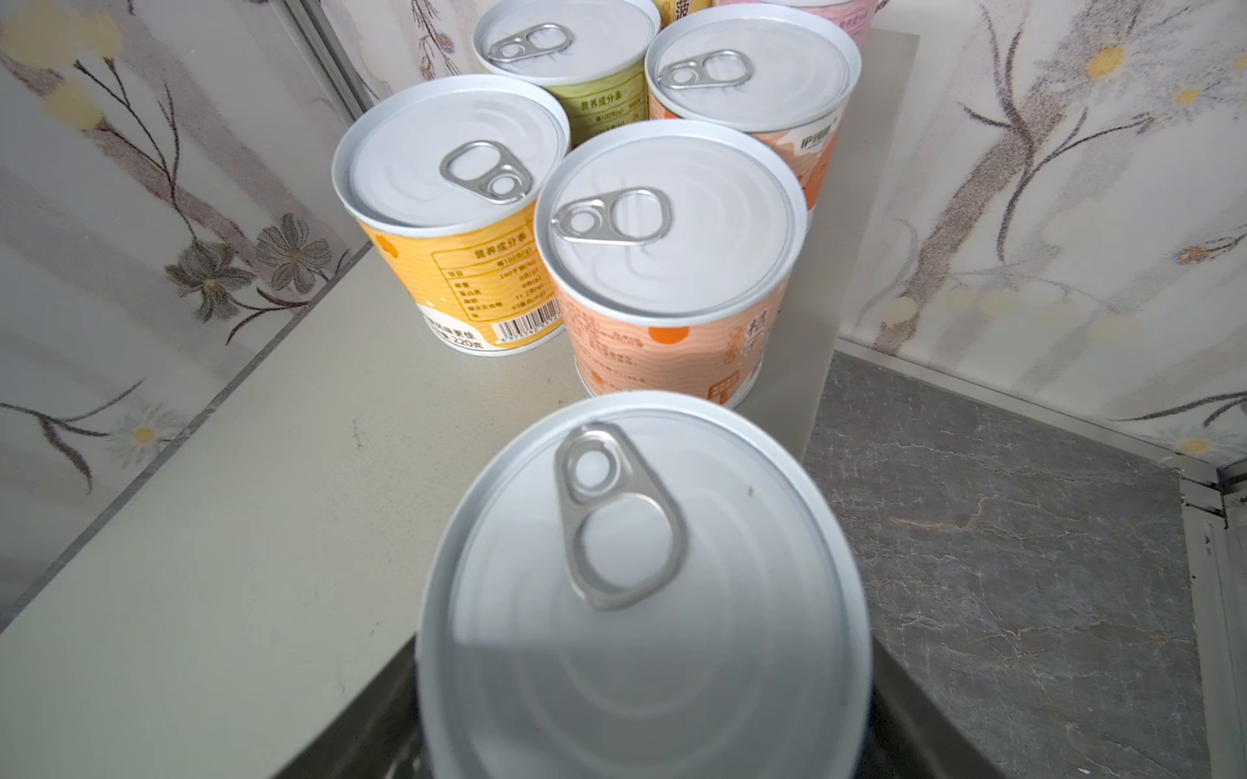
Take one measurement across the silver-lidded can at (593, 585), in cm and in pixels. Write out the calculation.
Actual span: about 7.3 cm
Opposite edges: (428, 585), (861, 585)
Span in pixels = 861 - 428 = 433 px
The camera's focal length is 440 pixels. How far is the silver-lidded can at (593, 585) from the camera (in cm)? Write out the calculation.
Depth = focal length * actual span / span in pixels = 440 * 7.3 / 433 = 7.4 cm
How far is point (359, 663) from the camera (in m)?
0.13
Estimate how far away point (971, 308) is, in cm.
50.2
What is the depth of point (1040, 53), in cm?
32.6
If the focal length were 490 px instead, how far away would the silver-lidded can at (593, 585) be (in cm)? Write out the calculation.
Depth = focal length * actual span / span in pixels = 490 * 7.3 / 433 = 8.3 cm
